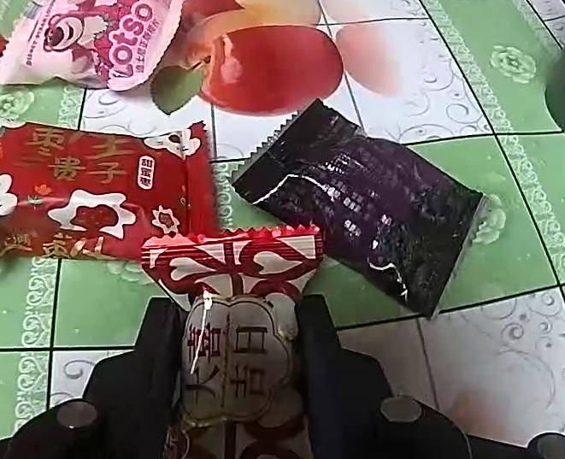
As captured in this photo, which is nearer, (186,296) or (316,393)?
(316,393)

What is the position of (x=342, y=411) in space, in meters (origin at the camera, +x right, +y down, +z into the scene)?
(0.010, 0.030, 0.084)

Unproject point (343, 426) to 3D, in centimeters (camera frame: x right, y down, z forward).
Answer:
(1.0, 3.2, 8.0)

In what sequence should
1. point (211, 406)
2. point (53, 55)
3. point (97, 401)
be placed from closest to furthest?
1. point (97, 401)
2. point (211, 406)
3. point (53, 55)

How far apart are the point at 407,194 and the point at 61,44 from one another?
123 millimetres

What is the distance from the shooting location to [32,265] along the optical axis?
138mm

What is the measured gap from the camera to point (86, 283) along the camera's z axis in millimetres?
136

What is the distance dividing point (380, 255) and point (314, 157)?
0.032 m

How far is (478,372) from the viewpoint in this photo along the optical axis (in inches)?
4.97

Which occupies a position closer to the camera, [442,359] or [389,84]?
[442,359]

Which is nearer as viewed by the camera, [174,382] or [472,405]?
[174,382]

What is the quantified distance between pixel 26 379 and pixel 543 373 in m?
0.135

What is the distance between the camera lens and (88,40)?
159 millimetres

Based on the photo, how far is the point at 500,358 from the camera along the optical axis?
0.421ft

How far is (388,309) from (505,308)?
34 mm

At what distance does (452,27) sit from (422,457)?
18.6 centimetres

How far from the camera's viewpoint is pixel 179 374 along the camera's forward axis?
10.8 centimetres

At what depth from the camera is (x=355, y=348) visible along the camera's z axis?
130 mm

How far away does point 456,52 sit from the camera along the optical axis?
19.5 centimetres

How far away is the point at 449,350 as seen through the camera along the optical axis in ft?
0.425

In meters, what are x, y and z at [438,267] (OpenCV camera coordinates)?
(0.042, 0.011, 0.138)

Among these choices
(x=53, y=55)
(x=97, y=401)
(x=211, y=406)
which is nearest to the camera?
(x=97, y=401)

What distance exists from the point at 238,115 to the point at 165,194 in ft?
0.162
